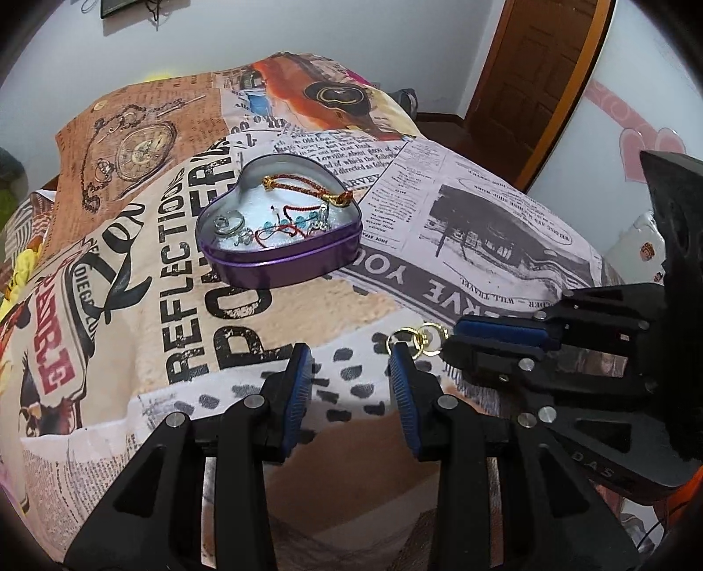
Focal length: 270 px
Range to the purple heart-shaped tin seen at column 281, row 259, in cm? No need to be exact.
Depth: 14 cm.
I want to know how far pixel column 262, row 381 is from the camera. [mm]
Around 117 mm.
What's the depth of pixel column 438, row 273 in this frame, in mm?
Depth: 169 mm.
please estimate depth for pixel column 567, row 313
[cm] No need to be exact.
Somewhere near 11 cm.
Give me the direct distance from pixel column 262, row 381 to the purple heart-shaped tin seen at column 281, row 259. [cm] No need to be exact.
Around 6 cm.
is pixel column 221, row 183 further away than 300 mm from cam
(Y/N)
N
